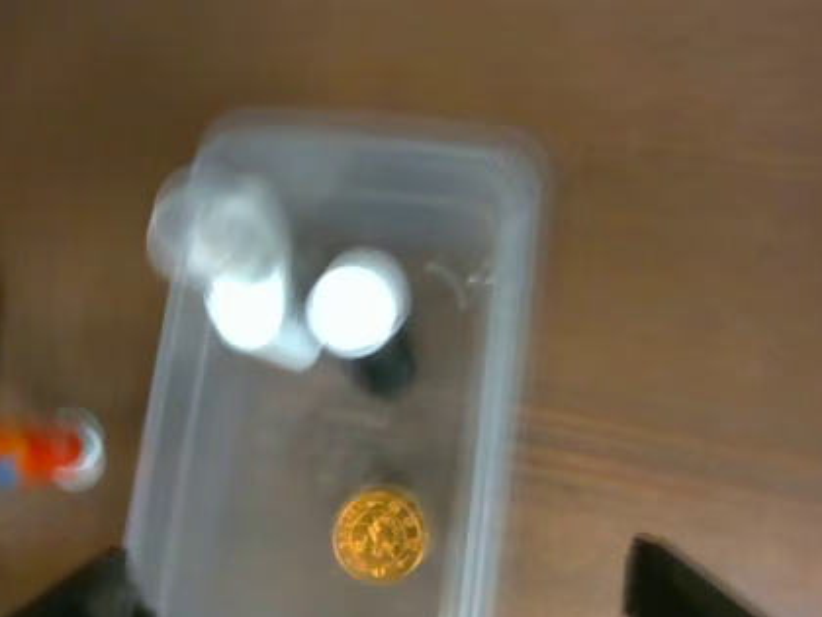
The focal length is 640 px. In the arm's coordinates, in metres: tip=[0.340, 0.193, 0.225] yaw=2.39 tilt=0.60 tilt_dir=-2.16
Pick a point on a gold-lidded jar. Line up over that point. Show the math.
Gold-lidded jar: pixel (380, 522)
Where the gripper would land: (402, 499)
Offset right in the image ~ -0.009 m
Offset up in the image ~ -0.010 m
Image right, in the arm's axes = (cos(yaw), sin(yaw)) = (cos(2.39), sin(2.39)) = (-0.731, 0.683)
Image up, in the arm's axes = (-sin(yaw), cos(yaw)) = (-0.683, -0.731)
Move = offset right * image right + offset up * image up = -0.009 * (-0.731, 0.683) + (-0.010) * (-0.683, -0.731) = (0.013, 0.001) m
Goal = tip + move = (0.340, 0.193) + (0.013, 0.001) = (0.353, 0.194) m
Distance to move = sqrt(0.013**2 + 0.001**2) = 0.013 m
Lined up before the move (within 0.02 m)? 0.013 < 0.02, so yes
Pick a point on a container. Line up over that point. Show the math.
Container: pixel (271, 439)
Where the gripper would land: (402, 499)
Offset right in the image ~ -0.071 m
Offset up in the image ~ 0.026 m
Image right, in the arm's axes = (cos(yaw), sin(yaw)) = (cos(2.39), sin(2.39)) = (-0.731, 0.683)
Image up, in the arm's axes = (-sin(yaw), cos(yaw)) = (-0.683, -0.731)
Move = offset right * image right + offset up * image up = -0.071 * (-0.731, 0.683) + 0.026 * (-0.683, -0.731) = (0.034, -0.067) m
Goal = tip + move = (0.340, 0.193) + (0.034, -0.067) = (0.374, 0.126) m
Distance to move = sqrt(0.034**2 + (-0.067)**2) = 0.075 m
Lined up before the move (within 0.02 m)? 0.075 >= 0.02, so no
